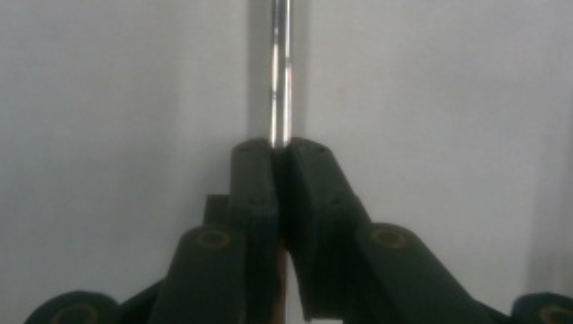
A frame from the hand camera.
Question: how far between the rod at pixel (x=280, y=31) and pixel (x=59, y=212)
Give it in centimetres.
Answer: 7.5

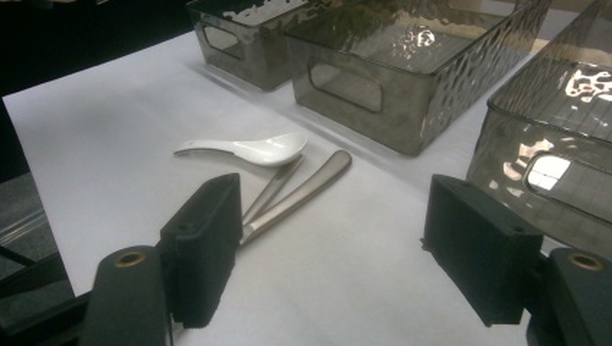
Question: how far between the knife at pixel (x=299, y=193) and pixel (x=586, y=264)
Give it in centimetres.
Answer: 18.9

